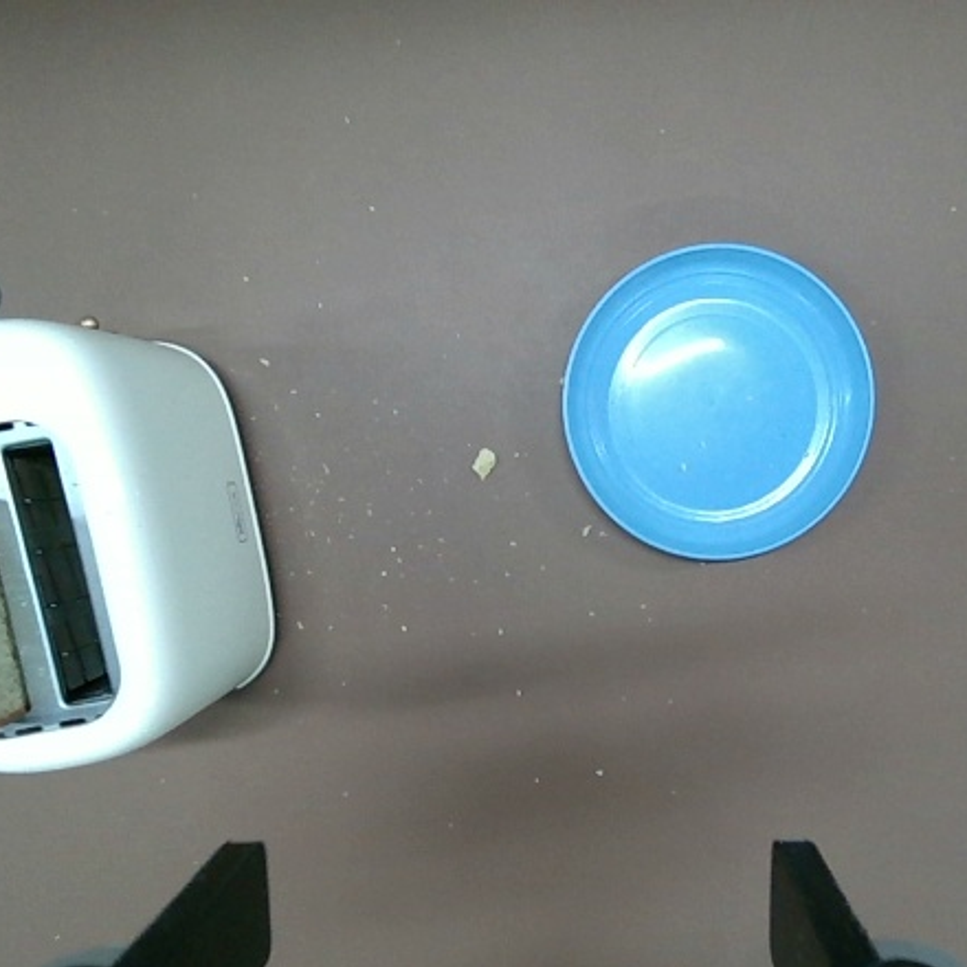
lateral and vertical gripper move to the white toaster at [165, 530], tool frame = left: 0.199 meters / up: 0.042 meters
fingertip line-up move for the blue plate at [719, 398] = right: 0.103 meters / up: 0.117 meters
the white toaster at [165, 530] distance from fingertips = 0.338 meters
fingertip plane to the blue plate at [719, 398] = 0.402 meters
